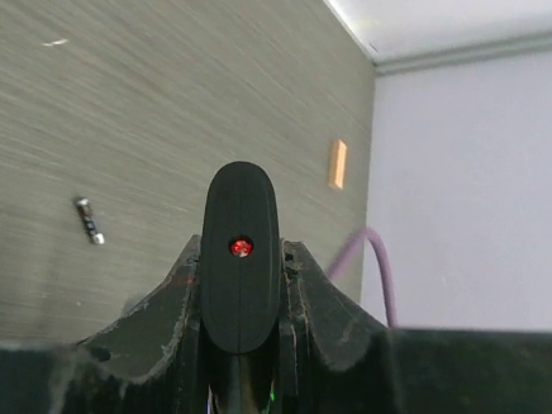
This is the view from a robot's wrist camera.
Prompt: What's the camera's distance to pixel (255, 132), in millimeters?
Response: I'd say 688 mm.

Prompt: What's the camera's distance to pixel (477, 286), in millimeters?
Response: I'd say 903 mm.

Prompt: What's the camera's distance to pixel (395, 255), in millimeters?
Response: I'd say 984 mm.

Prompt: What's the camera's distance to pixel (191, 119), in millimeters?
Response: I'd say 581 mm.

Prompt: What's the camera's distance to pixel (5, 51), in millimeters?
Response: I'd say 396 mm.

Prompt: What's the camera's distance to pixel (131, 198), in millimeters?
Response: I'd say 503 mm.

